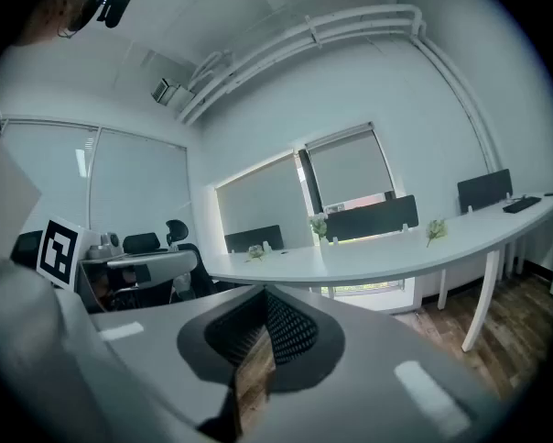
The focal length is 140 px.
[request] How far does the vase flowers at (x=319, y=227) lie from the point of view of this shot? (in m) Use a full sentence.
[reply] Judging by eye, the vase flowers at (x=319, y=227) are 0.86 m from the camera.
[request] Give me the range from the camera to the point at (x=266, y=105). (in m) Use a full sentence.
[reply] The range from the camera to the point at (x=266, y=105) is 1.30 m.
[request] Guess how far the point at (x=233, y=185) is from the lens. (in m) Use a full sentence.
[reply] In camera coordinates, the point at (x=233, y=185) has a depth of 1.77 m.
